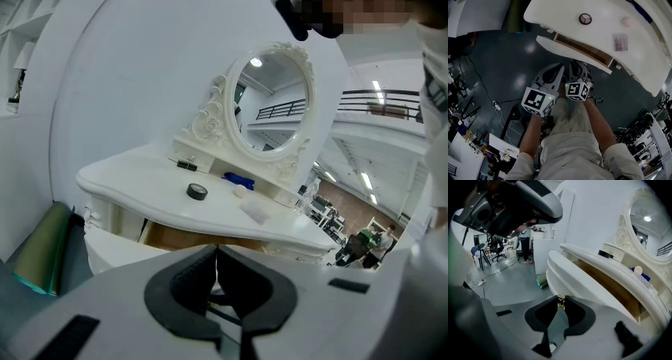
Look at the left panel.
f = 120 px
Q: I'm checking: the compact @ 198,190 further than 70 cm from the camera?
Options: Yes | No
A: No
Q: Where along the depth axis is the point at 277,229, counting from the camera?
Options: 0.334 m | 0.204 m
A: 0.334 m
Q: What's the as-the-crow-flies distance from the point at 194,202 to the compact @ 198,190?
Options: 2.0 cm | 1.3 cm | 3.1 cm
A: 3.1 cm
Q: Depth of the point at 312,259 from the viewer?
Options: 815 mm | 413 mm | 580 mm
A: 413 mm
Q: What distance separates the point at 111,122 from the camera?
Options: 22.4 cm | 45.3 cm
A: 45.3 cm
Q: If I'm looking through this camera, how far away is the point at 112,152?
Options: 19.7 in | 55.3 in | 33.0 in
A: 19.7 in
